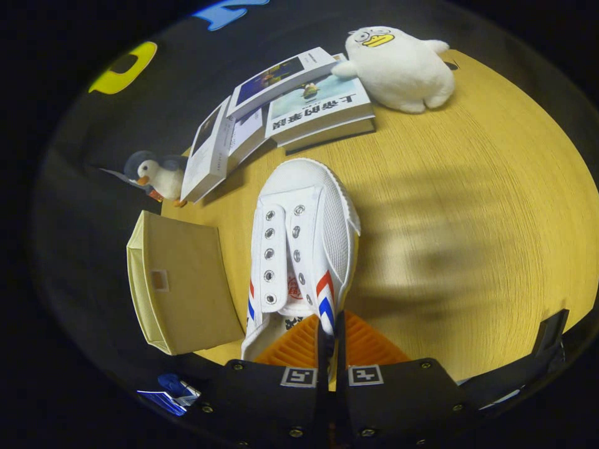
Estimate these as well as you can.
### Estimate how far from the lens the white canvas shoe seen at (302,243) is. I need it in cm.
13.4

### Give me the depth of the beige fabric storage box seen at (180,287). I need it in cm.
28.3

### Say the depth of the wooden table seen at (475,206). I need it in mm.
180

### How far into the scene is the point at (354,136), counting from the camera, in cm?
29.2

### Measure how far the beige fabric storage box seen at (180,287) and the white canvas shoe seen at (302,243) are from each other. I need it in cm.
27.1

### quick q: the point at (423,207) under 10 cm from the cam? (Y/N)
N.

